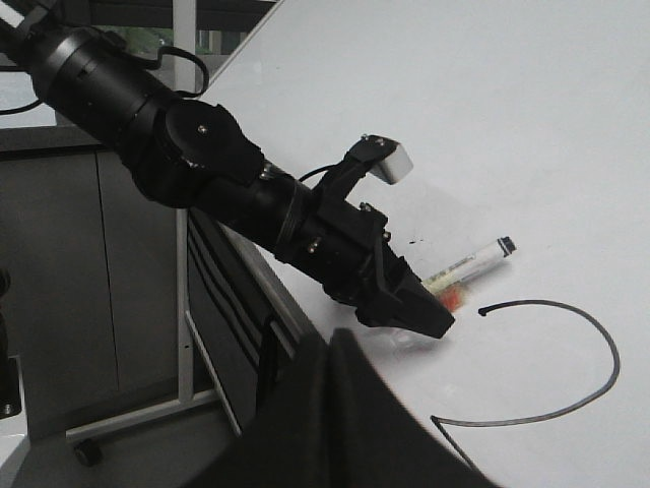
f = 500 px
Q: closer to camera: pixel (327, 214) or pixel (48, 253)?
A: pixel (327, 214)
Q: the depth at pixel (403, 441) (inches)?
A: 2.8
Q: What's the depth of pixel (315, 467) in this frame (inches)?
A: 2.5
